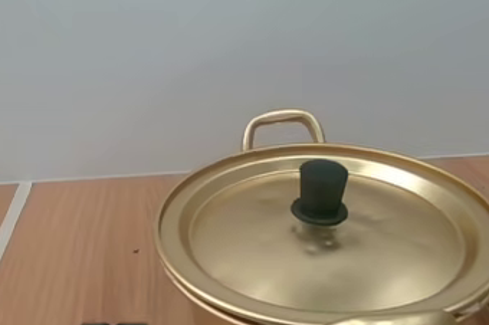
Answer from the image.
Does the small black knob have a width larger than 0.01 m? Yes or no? Yes.
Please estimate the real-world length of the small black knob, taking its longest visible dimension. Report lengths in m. 0.032
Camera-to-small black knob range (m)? 0.266
